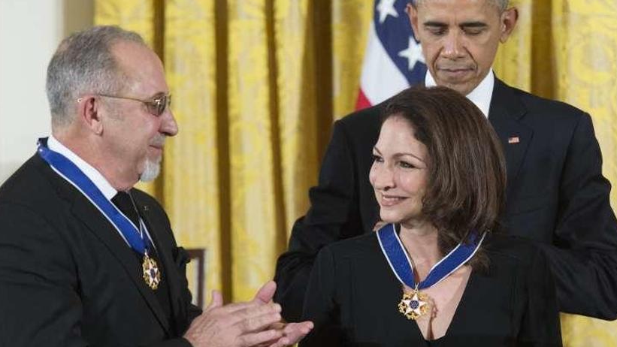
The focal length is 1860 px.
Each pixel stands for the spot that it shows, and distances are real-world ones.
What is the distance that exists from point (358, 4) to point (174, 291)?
3348mm

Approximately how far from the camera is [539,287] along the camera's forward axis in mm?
4378

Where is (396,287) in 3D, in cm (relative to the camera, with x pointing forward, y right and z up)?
(435, 21, -27)

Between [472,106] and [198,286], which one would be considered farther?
[198,286]

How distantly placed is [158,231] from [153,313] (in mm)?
564

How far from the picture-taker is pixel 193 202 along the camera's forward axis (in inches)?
316

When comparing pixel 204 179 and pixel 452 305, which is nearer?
pixel 452 305

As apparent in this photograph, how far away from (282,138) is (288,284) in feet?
9.20

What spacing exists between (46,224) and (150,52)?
0.65m

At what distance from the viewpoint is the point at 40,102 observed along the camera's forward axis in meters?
8.11

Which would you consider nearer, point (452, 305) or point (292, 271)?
point (452, 305)

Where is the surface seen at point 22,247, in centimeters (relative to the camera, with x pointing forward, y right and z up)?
(401, -62, -16)

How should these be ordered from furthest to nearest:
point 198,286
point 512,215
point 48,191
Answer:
point 198,286, point 512,215, point 48,191

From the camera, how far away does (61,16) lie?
815cm

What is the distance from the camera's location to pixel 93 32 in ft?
14.8

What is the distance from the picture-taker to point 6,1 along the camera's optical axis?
26.6 feet

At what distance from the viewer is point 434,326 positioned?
4312 millimetres

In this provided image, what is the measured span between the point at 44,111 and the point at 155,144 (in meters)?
3.64

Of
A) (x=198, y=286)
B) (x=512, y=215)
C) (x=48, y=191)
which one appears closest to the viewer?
(x=48, y=191)

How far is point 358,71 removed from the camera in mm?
7852

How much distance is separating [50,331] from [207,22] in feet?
13.6

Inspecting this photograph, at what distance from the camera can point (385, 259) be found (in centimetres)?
441

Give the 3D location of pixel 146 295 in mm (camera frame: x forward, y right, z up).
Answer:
(4340, -376, -284)
